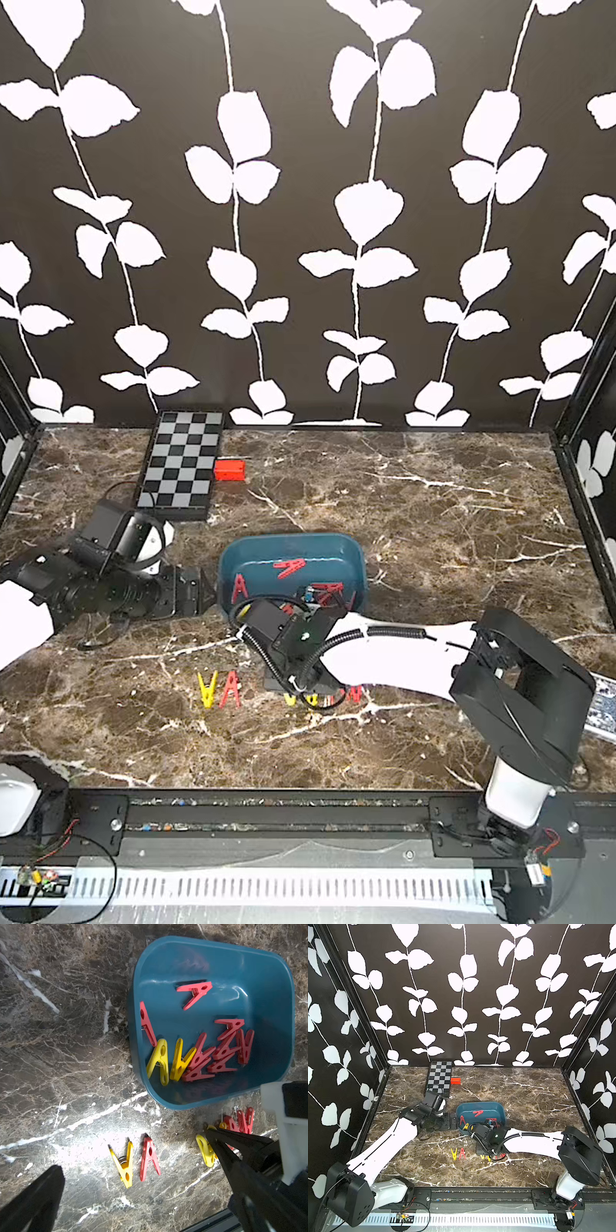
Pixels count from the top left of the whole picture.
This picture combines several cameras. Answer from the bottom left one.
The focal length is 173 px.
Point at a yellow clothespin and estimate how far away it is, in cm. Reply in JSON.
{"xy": [205, 1150], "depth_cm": 26.7}
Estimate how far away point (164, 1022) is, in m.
0.242
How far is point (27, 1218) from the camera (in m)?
0.068
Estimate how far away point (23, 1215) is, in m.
0.066
